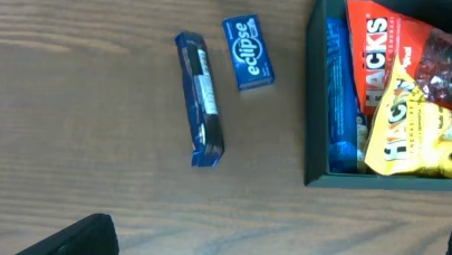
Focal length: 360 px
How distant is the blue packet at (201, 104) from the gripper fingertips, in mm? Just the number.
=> 265
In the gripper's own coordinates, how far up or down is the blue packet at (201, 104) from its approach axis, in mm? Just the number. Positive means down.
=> 79
